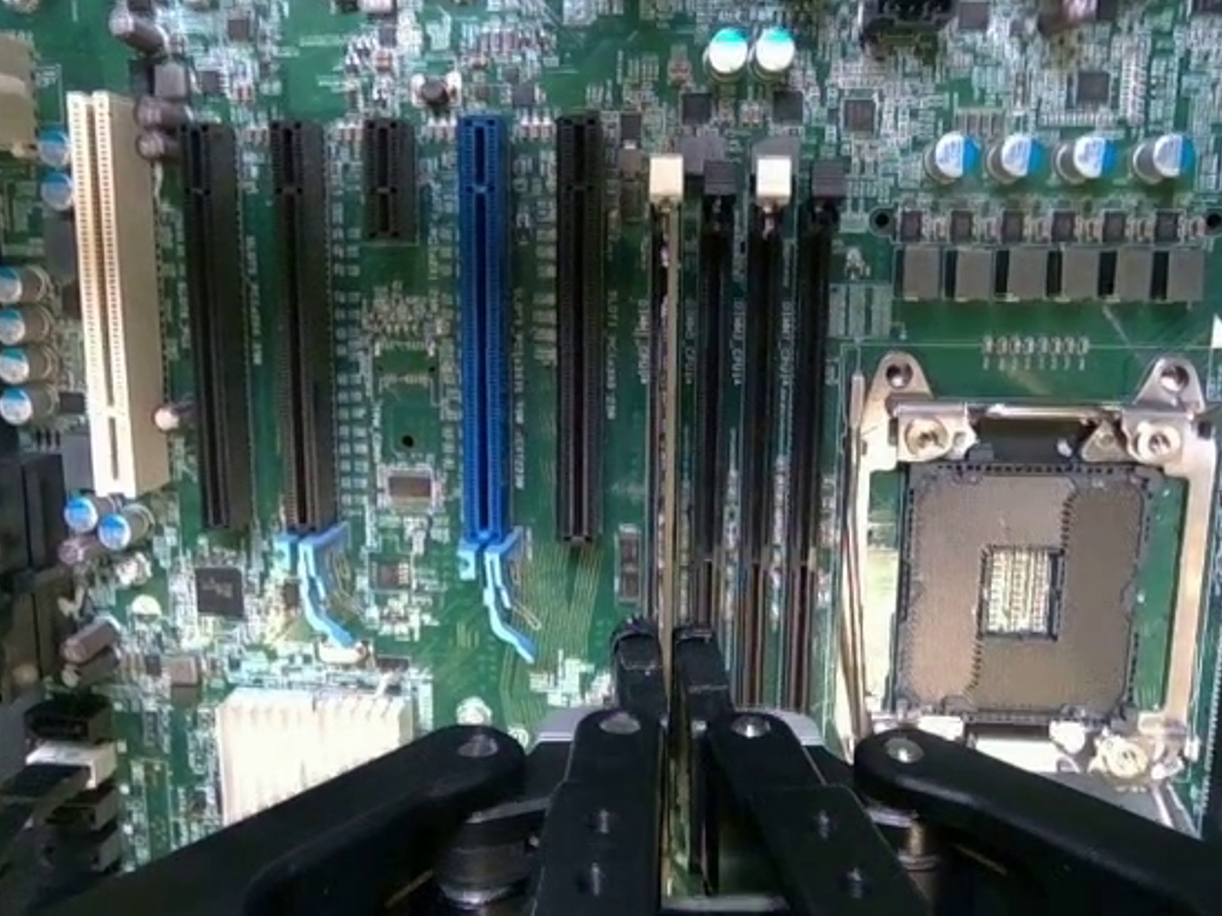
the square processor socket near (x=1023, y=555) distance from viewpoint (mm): 186
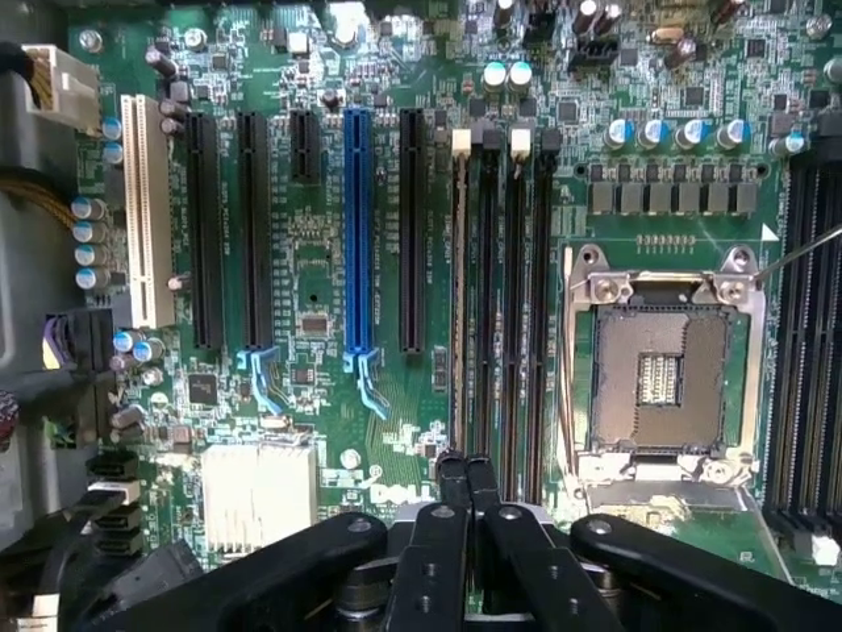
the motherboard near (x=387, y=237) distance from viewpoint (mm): 200
